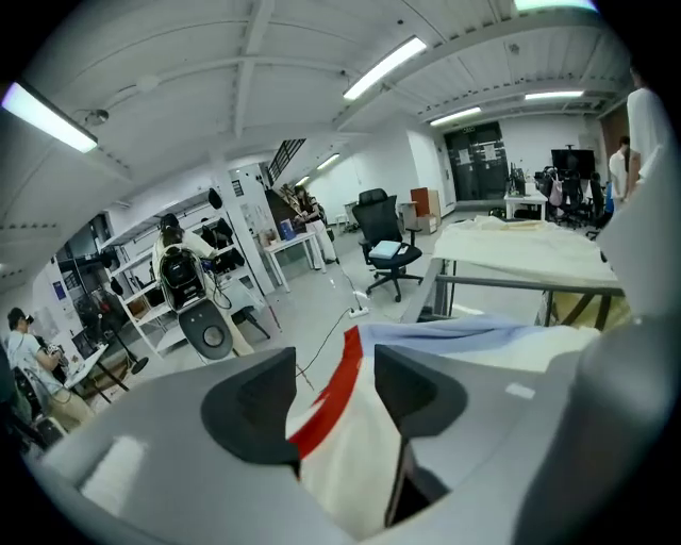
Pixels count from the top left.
### Work out how far the point at <420, 219> is from the camera's viewpoint.
a: 5.58m
b: 3.23m
b

### Compute the depth of the point at <271, 280> in camera coordinates.
a: 1.48m
b: 3.08m
c: 6.43m
d: 13.42m
b

### From where this photo was taken, how far away is the point at <242, 233>?
a: 5.12m
b: 2.45m
b

### Estimate how far from the lens the point at <430, 213> is.
a: 1.77m
b: 3.34m
b

### what is distance of the point at <427, 209> to the camera
a: 3.33m
b: 25.98m
c: 13.10m
d: 6.60m
a

### How far is the point at <411, 217> from where the picture was taken?
a: 1.94m
b: 6.43m
c: 3.53m
d: 1.07m
c

### How far do you reckon the point at <242, 233> is from the point at <420, 219>?
a: 3.59m
b: 5.76m
a

### What's the z-distance of the point at <300, 282> from the camera?
a: 6.10m
b: 2.80m
c: 13.26m
d: 1.29m
b

